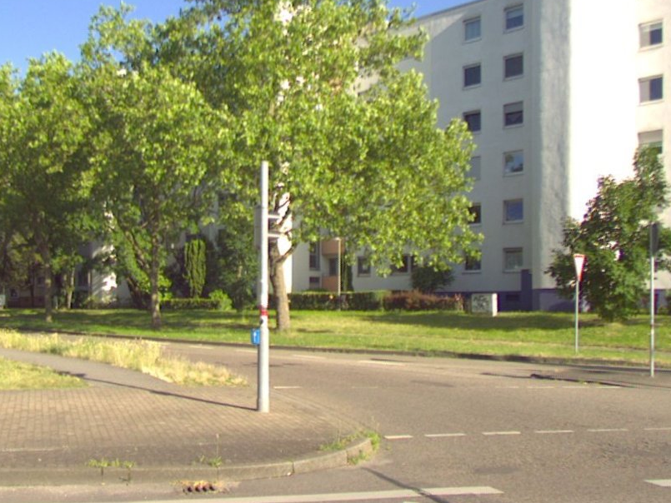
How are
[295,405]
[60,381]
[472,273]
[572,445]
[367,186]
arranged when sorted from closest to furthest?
[572,445]
[295,405]
[60,381]
[367,186]
[472,273]

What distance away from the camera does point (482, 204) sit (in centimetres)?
5279

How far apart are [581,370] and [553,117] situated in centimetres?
2644

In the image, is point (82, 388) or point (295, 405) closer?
point (295, 405)

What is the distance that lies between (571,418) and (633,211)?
24391 mm

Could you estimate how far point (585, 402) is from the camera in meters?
13.7

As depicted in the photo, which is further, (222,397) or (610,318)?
(610,318)

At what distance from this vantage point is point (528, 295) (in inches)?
1892

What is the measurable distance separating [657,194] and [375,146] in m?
11.1

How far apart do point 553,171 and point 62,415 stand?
38.2 m

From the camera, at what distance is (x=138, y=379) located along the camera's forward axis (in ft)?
49.9

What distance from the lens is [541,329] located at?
1425 inches

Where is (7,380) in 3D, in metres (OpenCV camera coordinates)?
(-6.08, 2.33, 14.64)

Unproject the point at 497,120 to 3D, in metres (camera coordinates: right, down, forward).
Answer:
(9.19, -7.44, 52.53)

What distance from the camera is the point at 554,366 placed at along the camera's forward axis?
2263cm

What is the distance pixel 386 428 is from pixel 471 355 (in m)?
15.9

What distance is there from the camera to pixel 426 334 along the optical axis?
1451 inches

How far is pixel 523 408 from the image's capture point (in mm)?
12624

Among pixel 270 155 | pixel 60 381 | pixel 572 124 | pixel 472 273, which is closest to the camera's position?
pixel 60 381

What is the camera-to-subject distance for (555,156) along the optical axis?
45.7 m

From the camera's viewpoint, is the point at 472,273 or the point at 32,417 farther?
the point at 472,273

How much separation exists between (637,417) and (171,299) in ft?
182

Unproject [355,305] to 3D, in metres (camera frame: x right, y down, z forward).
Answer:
(1.05, 3.18, 51.91)
